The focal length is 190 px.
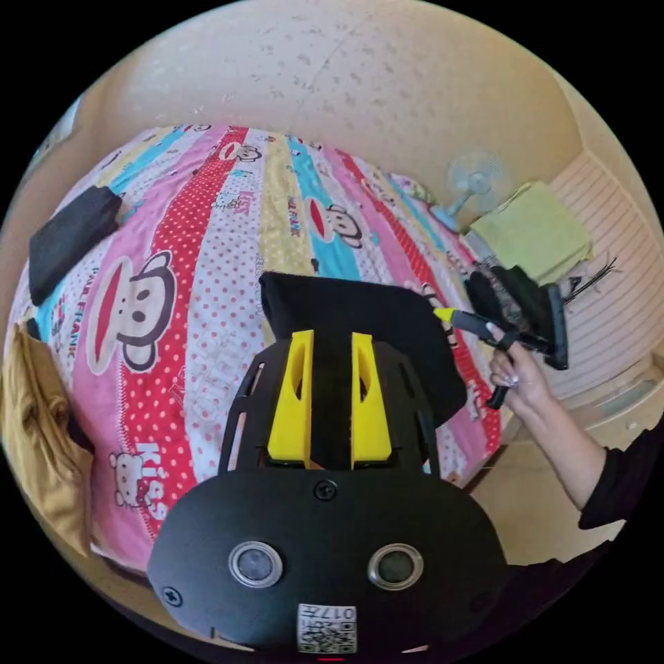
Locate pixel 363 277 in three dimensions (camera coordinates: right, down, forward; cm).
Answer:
(6.1, -12.9, 39.4)

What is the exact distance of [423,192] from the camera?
3.164 feet

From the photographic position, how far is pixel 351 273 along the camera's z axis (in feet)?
1.247

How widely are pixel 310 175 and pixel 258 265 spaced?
1.689 feet

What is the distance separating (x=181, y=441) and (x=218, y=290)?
0.201 metres

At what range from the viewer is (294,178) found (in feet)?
1.554

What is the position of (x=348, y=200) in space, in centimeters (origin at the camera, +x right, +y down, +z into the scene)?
(4.6, -45.1, 54.5)

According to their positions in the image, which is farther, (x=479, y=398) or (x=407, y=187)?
(x=407, y=187)

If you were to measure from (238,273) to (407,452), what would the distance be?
0.998 ft

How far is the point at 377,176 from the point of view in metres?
0.849

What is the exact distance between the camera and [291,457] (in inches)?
2.39

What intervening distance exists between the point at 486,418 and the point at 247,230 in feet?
2.118

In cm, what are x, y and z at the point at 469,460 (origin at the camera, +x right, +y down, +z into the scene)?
(26.6, 23.7, 28.5)

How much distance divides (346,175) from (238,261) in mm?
744

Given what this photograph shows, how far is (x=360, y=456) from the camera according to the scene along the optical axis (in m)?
0.062

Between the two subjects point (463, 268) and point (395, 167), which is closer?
point (463, 268)

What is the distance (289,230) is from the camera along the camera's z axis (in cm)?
35.5

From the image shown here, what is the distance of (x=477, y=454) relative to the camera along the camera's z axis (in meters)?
0.301

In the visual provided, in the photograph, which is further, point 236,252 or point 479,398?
point 479,398

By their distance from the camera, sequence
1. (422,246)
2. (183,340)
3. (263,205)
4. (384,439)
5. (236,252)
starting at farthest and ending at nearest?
(422,246), (263,205), (236,252), (183,340), (384,439)

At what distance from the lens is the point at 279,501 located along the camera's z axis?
1.67 inches

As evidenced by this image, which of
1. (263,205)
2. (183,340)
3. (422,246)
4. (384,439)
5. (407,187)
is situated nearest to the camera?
(384,439)

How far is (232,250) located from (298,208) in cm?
22.0
